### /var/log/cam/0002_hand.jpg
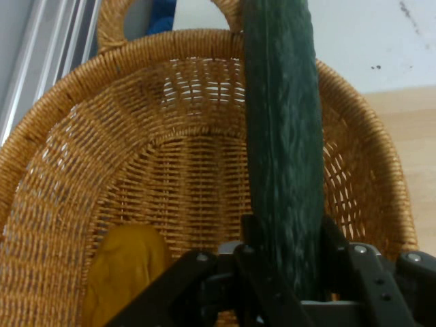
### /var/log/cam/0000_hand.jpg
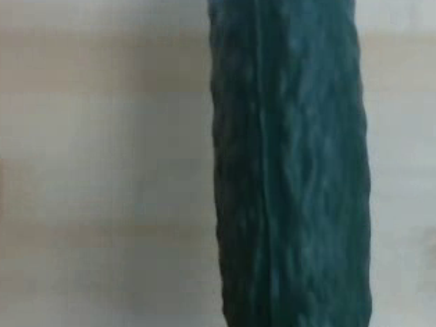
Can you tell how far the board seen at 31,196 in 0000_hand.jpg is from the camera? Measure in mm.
The distance from the camera to the board seen at 31,196 in 0000_hand.jpg is 276 millimetres.
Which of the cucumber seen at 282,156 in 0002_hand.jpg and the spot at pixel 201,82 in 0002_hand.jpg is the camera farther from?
For the cucumber seen at 282,156 in 0002_hand.jpg versus the spot at pixel 201,82 in 0002_hand.jpg, the deeper object is the spot at pixel 201,82 in 0002_hand.jpg.
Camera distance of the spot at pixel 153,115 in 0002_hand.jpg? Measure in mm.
From where the picture was taken, the spot at pixel 153,115 in 0002_hand.jpg is about 320 millimetres away.
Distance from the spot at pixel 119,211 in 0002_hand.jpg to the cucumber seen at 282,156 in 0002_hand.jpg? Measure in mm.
The actual distance between the cucumber seen at 282,156 in 0002_hand.jpg and the spot at pixel 119,211 in 0002_hand.jpg is close to 198 millimetres.
